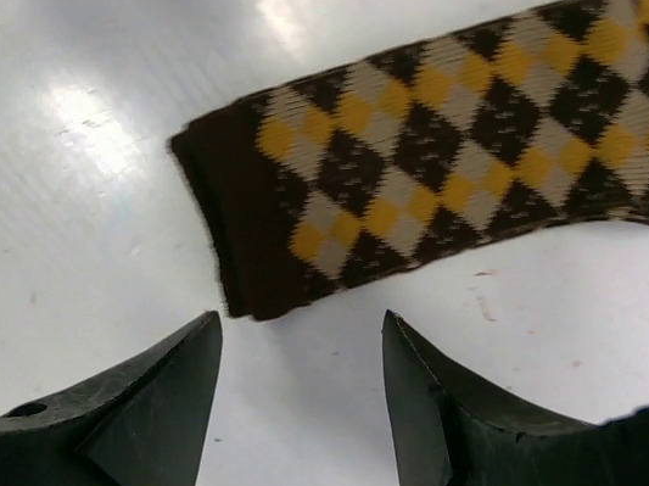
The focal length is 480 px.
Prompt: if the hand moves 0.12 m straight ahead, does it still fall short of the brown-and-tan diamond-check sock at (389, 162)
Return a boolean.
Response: false

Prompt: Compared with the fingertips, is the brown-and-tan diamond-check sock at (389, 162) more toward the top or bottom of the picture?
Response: top

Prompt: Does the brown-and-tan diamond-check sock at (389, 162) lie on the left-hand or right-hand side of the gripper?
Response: right

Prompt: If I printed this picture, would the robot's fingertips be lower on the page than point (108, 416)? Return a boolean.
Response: false

